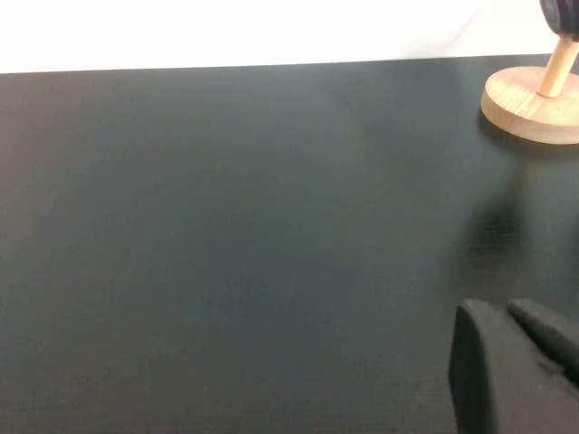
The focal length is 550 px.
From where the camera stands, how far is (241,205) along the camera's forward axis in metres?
0.425

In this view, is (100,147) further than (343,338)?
Yes

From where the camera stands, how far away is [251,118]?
533 mm

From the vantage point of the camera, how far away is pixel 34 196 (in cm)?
43.8

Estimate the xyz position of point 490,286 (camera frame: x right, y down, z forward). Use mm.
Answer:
(134, 40, 356)

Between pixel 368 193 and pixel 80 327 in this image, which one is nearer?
pixel 80 327

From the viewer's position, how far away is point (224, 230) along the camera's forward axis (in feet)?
1.321

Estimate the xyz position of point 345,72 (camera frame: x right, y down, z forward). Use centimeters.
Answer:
(6.8, -16.9, 61.1)

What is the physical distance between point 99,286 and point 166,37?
35.1 centimetres

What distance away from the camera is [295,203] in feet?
1.398

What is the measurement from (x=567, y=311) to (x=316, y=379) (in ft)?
0.537

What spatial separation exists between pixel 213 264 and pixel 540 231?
0.235m

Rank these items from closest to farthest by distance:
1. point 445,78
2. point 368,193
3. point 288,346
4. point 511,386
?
point 511,386 → point 288,346 → point 368,193 → point 445,78

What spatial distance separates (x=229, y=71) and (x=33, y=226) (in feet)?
0.970

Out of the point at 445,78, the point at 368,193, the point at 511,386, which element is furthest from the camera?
the point at 445,78

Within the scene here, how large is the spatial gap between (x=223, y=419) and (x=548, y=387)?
0.761 ft

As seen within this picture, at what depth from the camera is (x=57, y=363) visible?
1.029 feet

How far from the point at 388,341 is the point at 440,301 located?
0.049 meters

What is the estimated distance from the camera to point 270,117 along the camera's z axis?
535mm

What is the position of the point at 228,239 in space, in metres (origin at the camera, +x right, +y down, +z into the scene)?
(-0.040, 0.011, 0.394)

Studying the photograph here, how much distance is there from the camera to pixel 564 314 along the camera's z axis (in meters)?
0.338

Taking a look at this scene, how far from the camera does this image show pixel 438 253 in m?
0.380
